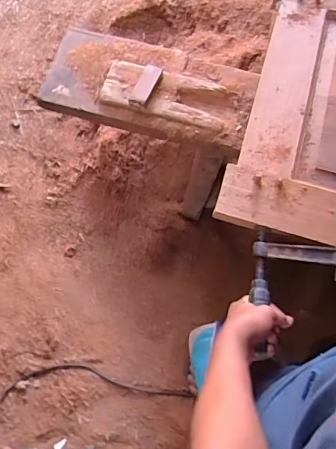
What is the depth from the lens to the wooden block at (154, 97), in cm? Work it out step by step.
Edge pixels: (99, 89), (225, 123)
True size across the line of sight ≈ 27.2 cm
Size in the image = √((225 - 99)² + (123 - 89)²) = 131 px
Focal length ≈ 450 px
Depth = focal length · true size / size in the image = 450 · 27.2 / 131 = 93.4 cm
